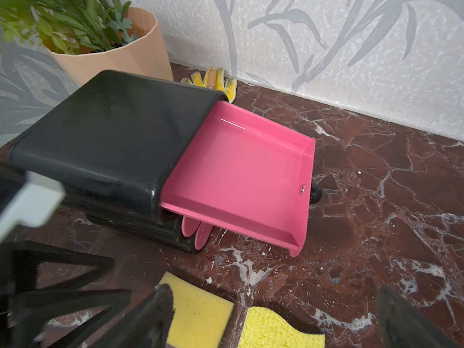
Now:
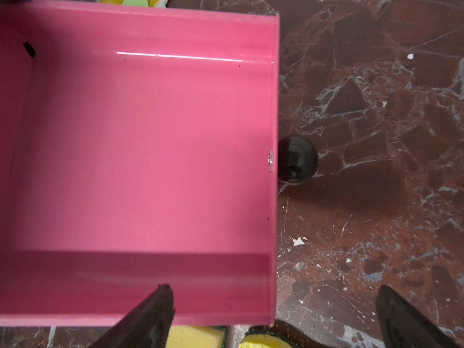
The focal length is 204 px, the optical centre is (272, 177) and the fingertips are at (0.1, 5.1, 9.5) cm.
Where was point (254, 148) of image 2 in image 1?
[292, 184]
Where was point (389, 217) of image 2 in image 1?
[345, 248]
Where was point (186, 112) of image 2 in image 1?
[259, 161]
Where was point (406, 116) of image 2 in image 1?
[356, 199]
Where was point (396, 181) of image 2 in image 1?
[349, 229]
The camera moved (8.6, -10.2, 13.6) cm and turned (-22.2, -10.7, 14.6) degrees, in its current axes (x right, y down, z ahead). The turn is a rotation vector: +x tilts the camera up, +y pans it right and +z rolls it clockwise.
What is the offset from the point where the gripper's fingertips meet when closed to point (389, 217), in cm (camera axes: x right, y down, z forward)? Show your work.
Match in image 1: (345, 248)
Lens distortion: small, but non-square pixels can throw off triangulation
Estimated depth ~ 20.0 cm
Right of the camera ~ 11.6 cm
Down from the camera ~ 3.7 cm
From the fingertips = (right, down, depth) - fingertips = (11.6, 3.7, 20.0) - (0.1, 5.1, 9.5) = (11.5, -1.4, 10.5) cm
Would the fingertips close on that exact spot? no
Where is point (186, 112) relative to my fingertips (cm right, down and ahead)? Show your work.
Match in image 1: (259, 161)
Lens distortion: small
With the camera's turn undone = (259, 161) rotated by (22.2, 10.7, -14.6) degrees = (283, 74)
Disparity in x = 283 - 186 = 97 px
Pixels from centre = 283 - 272 = 11 px
Depth = (focal length * move right - pixels from centre * move ahead) / disparity = (204 * 8.6 - 11 * 13.6) / 97 = (1754.4 - 149.6) / 97 = 1604.8 / 97 = 16.5 cm
Right of the camera ~ -7.0 cm
Down from the camera ~ -4.9 cm
From the fingertips = (right, down, depth) - fingertips = (-7.0, -4.9, 16.5) - (0.1, 5.1, 9.5) = (-7.1, -10.0, 7.0) cm
Would the fingertips close on that exact spot? no
